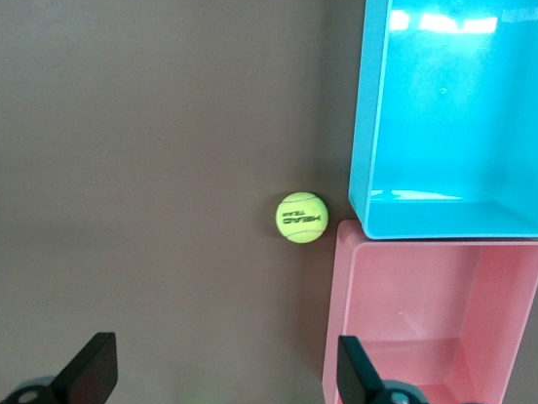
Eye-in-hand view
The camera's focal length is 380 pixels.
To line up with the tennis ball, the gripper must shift right.
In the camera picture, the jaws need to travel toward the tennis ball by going up.
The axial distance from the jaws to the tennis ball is 33.5 cm.
